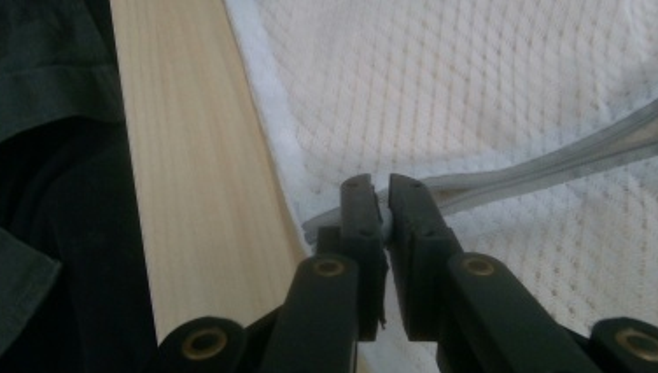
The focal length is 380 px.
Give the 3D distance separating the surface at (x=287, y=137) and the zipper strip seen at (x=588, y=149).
approx. 11.0 centimeters
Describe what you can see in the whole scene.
Your black gripper fingers, with brass-coloured fittings at their joints, are close together over a white mesh item that has a partly open grey zipper. The item lies on a pale wooden surface. Dark fabric is visible along the left side of the picture.
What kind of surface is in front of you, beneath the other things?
It is a light-coloured wooden surface, like a tabletop.
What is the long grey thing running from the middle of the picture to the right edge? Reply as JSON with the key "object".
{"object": "zipper"}
